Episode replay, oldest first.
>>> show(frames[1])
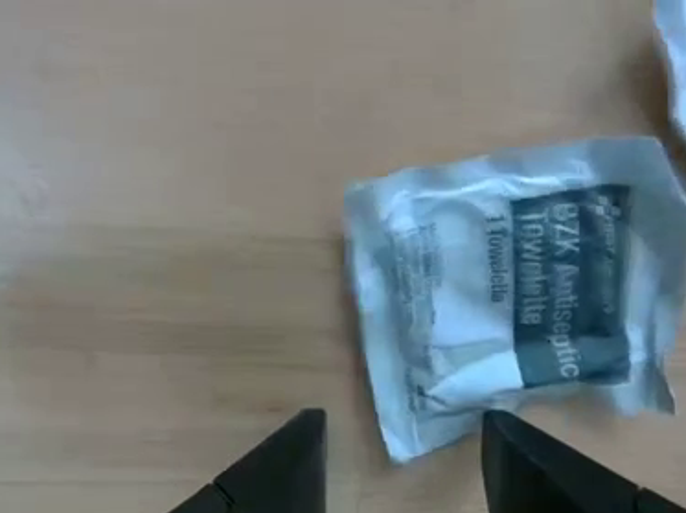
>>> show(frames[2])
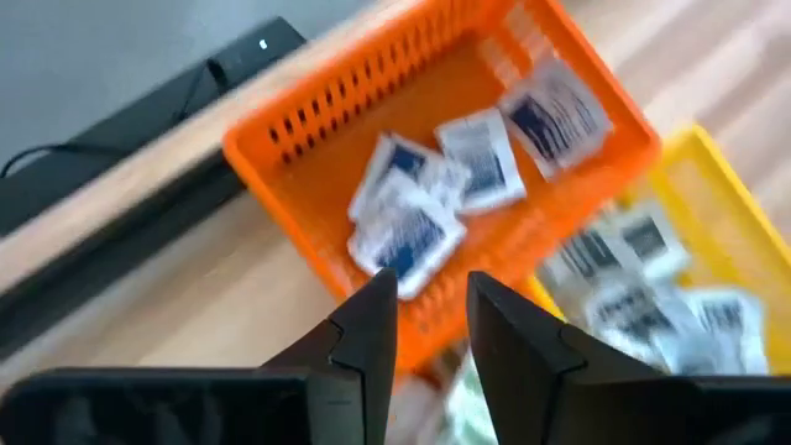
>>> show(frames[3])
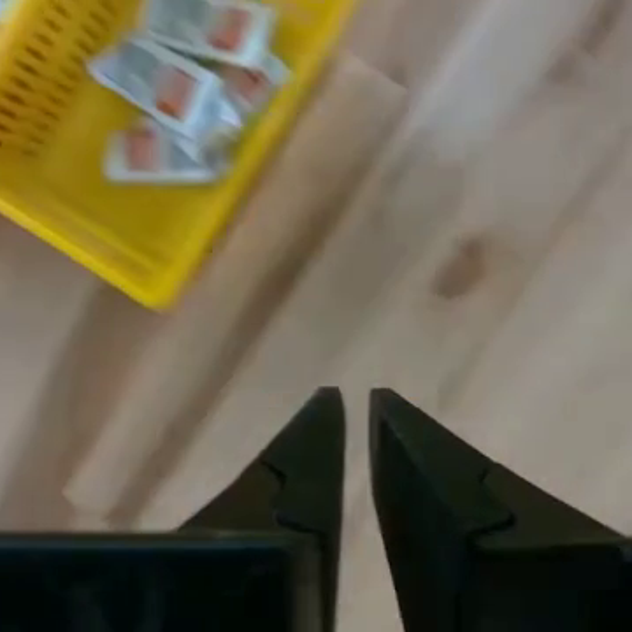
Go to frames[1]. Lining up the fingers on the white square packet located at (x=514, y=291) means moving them 2 cm right and 3 cm up.
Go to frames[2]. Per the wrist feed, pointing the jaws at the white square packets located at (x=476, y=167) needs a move up.
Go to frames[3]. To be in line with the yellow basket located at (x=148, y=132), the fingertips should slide 9 cm left.
